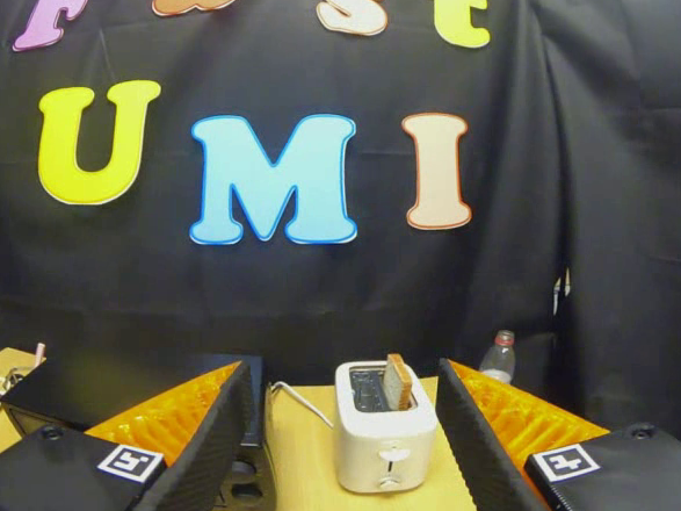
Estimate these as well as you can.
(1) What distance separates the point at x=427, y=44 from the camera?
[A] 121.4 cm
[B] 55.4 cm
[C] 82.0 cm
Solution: [C]
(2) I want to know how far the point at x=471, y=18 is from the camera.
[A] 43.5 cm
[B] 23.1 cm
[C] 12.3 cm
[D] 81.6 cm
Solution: [D]
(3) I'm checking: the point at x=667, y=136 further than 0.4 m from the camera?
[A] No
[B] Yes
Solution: [B]
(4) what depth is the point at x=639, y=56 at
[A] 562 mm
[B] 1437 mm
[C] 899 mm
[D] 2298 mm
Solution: [A]
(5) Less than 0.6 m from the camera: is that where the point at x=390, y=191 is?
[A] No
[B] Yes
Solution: [A]
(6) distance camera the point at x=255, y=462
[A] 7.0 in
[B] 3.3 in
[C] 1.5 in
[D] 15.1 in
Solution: [D]
